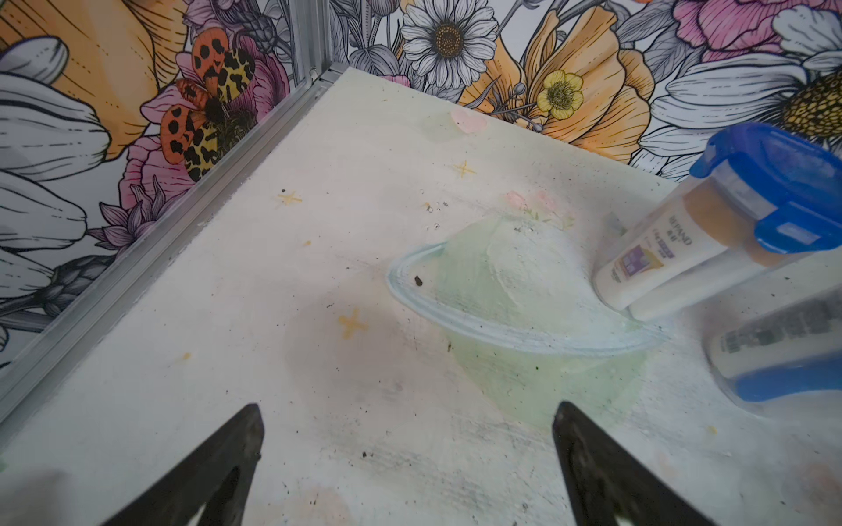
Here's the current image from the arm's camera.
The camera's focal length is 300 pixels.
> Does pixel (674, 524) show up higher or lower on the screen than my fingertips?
In the photo, pixel (674, 524) appears lower than the fingertips.
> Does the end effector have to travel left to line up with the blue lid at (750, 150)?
no
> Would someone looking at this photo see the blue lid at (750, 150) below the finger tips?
No.
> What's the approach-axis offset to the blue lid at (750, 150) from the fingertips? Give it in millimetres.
113 millimetres more.
